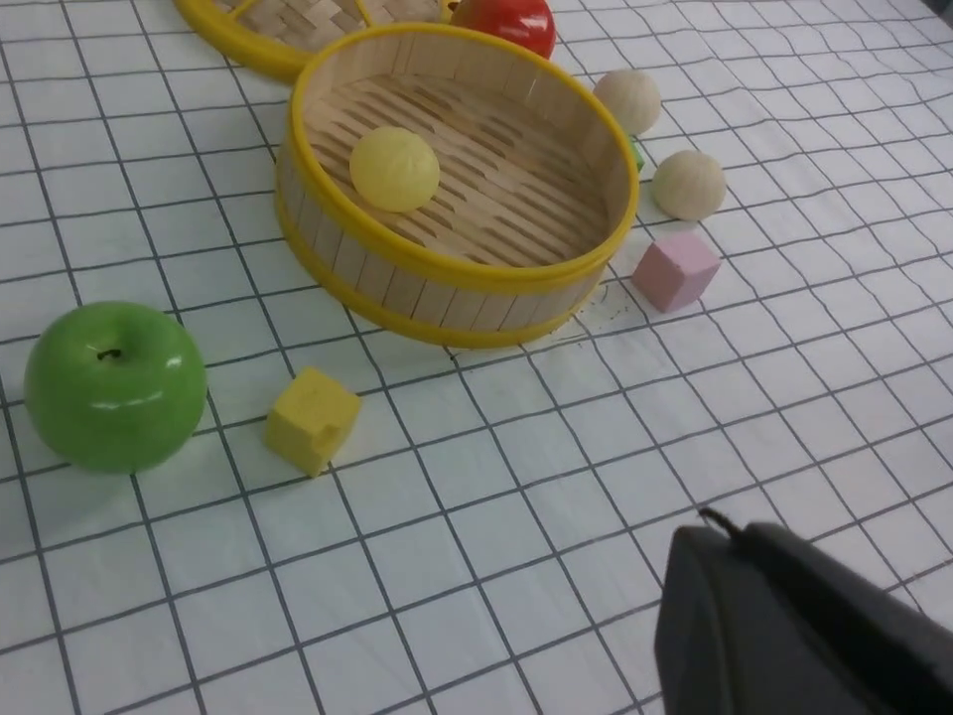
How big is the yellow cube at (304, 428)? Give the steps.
Real size: about 4.8 cm
Endpoints: (285, 459), (336, 381)
Size in the image = sqrt((336 - 285)^2 + (459 - 381)^2) = 93 px
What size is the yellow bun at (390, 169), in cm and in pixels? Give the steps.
Real size: about 5.3 cm
Endpoints: (349, 169), (439, 169)
Size in the image = 439 - 349 = 90 px
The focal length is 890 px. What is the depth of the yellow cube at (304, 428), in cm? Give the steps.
Distance = focal length * real size / size in the image = 890 * 4.8 / 93 = 45.9 cm
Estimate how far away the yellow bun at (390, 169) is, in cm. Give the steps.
Distance = focal length * real size / size in the image = 890 * 5.3 / 90 = 52.4 cm
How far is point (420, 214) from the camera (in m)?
0.546
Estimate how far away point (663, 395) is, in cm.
54.4
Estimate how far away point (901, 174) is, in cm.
74.1
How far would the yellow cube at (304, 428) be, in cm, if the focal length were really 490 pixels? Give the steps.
Distance = focal length * real size / size in the image = 490 * 4.8 / 93 = 25.3 cm
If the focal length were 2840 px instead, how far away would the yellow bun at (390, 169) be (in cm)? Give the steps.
Distance = focal length * real size / size in the image = 2840 * 5.3 / 90 = 167.2 cm
